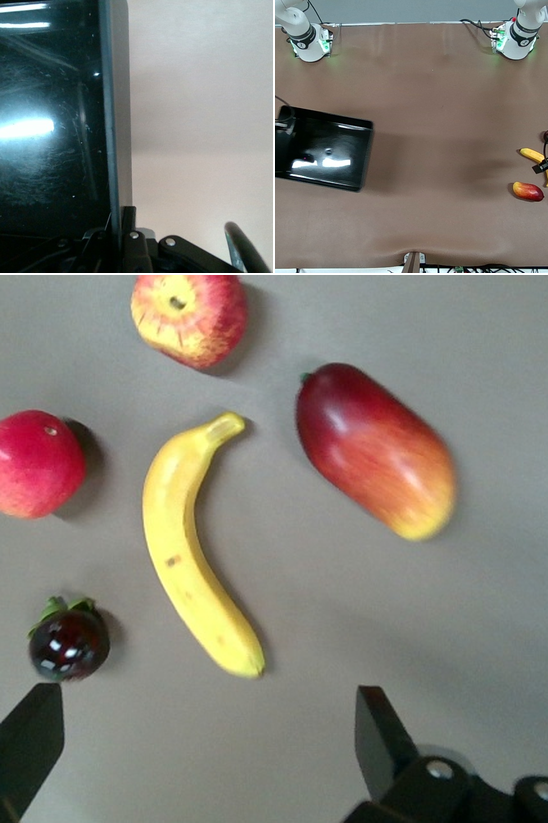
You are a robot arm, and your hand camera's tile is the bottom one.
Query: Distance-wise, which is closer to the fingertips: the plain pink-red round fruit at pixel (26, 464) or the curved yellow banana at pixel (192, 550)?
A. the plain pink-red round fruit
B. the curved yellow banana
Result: B. the curved yellow banana
